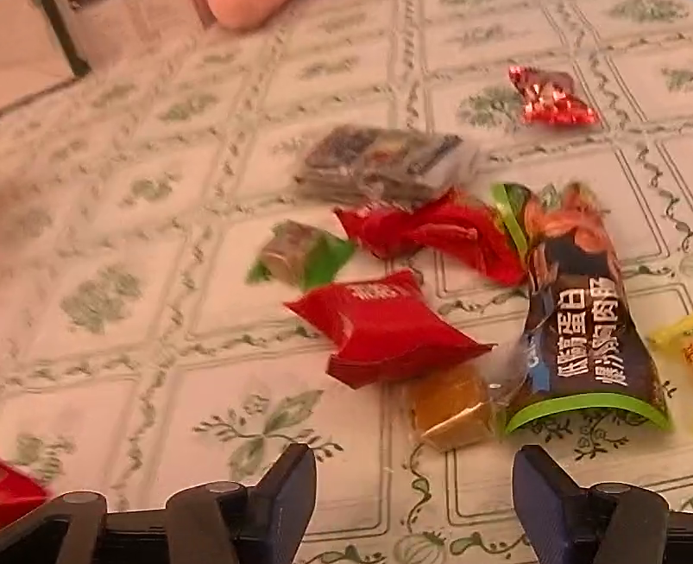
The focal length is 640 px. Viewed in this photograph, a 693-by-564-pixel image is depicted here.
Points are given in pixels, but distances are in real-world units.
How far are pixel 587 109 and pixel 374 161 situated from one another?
10.2 centimetres

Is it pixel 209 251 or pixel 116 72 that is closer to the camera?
pixel 209 251

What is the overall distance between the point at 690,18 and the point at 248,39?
1.097ft

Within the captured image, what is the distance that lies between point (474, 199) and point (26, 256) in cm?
27.0

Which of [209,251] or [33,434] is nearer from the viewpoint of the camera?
[33,434]

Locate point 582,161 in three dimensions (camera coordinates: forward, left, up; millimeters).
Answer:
(261, -100, 52)

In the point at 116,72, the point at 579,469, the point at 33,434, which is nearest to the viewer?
the point at 579,469

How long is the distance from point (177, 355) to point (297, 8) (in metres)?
0.381

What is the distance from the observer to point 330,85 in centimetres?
37.8

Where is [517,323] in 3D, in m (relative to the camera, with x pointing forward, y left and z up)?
(0.209, -0.056, -0.014)

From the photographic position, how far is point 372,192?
26.6 centimetres

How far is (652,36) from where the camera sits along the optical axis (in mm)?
321

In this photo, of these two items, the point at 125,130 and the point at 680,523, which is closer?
the point at 680,523

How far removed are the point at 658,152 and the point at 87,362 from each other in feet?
0.859

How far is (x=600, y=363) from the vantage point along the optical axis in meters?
0.164

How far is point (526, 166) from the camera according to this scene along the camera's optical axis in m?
0.269

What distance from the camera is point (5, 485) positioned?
0.570 feet

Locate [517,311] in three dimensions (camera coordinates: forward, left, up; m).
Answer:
(0.212, -0.057, -0.010)

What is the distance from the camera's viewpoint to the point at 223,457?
0.669ft

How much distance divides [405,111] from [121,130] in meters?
0.222

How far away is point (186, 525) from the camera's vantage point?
8.3cm

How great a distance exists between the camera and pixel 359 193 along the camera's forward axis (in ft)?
0.898

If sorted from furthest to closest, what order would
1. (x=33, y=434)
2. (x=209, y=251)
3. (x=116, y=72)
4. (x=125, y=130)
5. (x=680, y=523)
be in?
(x=116, y=72) > (x=125, y=130) > (x=209, y=251) > (x=33, y=434) > (x=680, y=523)
